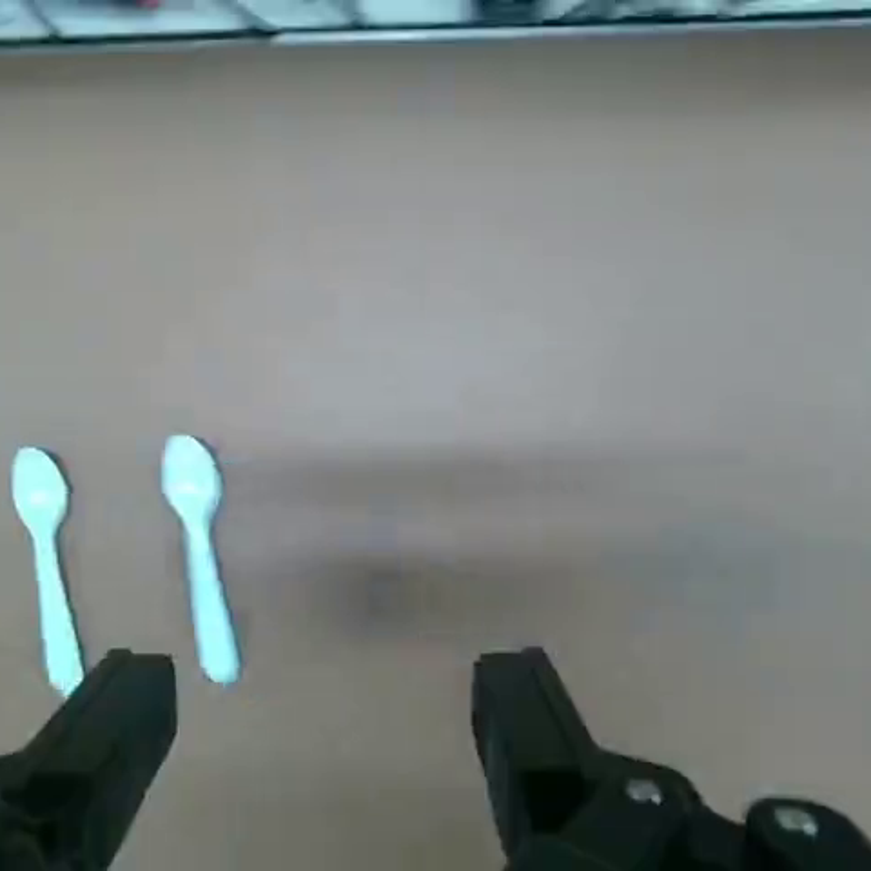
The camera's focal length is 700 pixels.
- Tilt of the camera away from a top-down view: 3°
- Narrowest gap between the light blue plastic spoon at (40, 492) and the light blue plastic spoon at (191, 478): 0.060 metres
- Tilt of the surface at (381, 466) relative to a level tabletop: 0°
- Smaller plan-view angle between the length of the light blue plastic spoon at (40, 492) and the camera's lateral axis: 82°
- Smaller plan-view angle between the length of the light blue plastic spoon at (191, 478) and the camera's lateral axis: 85°
